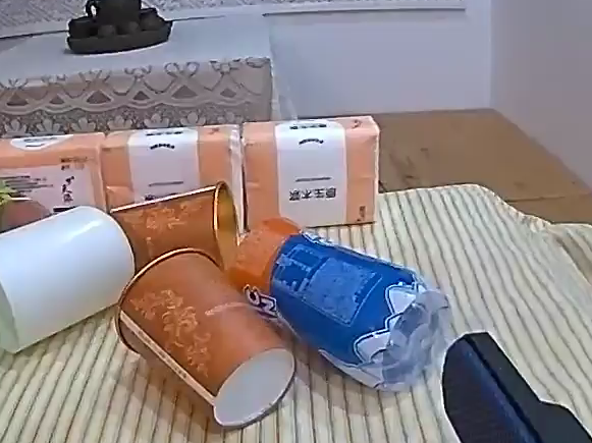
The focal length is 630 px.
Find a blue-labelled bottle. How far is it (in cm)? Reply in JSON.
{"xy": [347, 307], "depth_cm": 31.7}
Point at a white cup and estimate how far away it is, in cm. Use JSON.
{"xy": [57, 276], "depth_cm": 37.7}
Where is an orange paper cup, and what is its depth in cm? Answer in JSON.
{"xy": [200, 337], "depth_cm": 30.3}
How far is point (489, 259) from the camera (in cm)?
43.4
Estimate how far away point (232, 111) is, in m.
1.199
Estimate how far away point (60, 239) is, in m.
0.392
